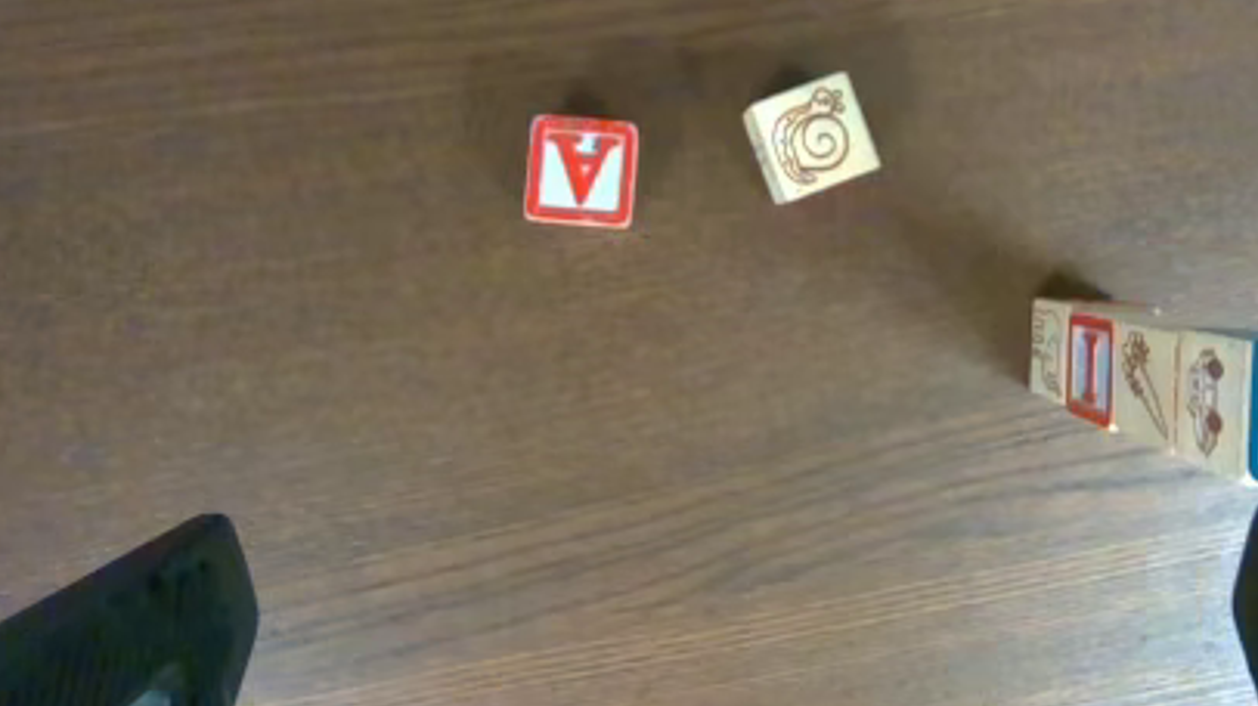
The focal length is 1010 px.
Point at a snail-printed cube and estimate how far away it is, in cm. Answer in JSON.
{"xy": [807, 125], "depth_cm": 29.3}
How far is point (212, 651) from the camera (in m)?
0.088
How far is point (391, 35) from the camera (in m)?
0.313
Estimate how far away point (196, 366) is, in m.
0.305
